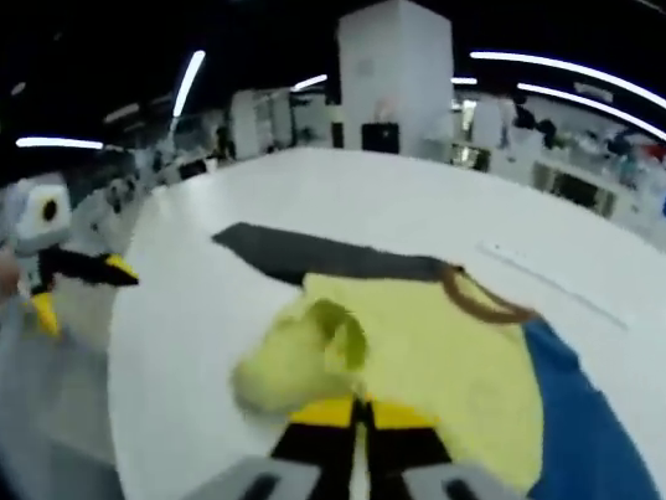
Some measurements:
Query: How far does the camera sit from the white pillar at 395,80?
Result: 229.9 centimeters
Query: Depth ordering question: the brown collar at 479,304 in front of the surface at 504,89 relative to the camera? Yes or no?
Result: Yes
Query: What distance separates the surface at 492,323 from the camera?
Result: 23.8 centimeters
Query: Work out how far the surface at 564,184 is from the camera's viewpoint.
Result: 200.9 centimeters
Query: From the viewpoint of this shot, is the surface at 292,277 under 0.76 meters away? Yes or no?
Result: Yes
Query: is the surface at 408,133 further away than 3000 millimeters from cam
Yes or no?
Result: No
